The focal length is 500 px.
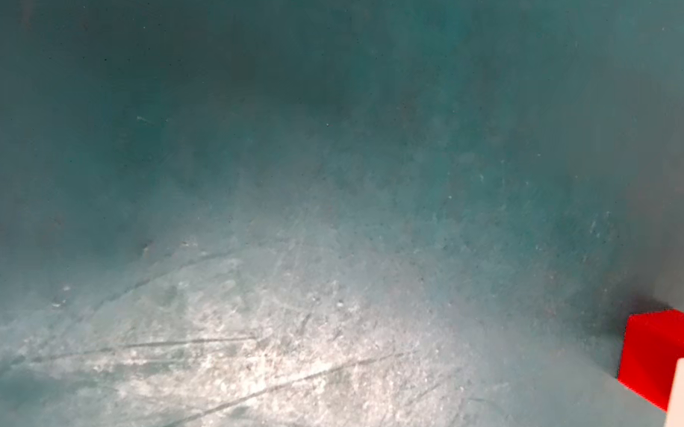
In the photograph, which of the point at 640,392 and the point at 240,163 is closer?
the point at 240,163

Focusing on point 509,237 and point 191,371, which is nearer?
point 191,371

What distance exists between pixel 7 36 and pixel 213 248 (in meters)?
0.067

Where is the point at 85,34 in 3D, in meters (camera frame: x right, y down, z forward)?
(-0.062, -0.041, 0.135)

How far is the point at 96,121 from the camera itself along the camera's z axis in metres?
0.139

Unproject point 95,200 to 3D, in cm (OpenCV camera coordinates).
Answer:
(-6.5, -0.3, 14.2)

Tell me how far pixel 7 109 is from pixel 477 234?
14.2 centimetres

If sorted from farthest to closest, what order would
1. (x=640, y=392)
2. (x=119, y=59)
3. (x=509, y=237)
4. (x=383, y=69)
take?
(x=640, y=392) → (x=509, y=237) → (x=383, y=69) → (x=119, y=59)

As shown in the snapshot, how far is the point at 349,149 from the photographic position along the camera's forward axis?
0.525ft

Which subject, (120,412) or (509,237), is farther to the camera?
(509,237)

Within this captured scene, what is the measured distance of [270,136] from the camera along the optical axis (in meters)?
0.152

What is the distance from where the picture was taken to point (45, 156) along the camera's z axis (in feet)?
0.449

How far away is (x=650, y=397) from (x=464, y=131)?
0.141m

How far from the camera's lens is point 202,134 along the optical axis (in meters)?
0.147

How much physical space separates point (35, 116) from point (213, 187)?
0.145 ft

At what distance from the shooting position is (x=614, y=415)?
0.728 ft

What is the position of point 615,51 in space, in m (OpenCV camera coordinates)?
(0.103, -0.057, 0.184)

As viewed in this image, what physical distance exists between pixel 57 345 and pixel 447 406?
5.25 inches

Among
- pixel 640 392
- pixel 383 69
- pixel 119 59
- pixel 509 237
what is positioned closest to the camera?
pixel 119 59

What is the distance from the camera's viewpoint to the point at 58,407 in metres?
0.148

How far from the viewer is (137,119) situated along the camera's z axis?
14.1cm

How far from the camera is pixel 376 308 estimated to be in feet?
0.567

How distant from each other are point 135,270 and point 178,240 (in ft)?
0.046
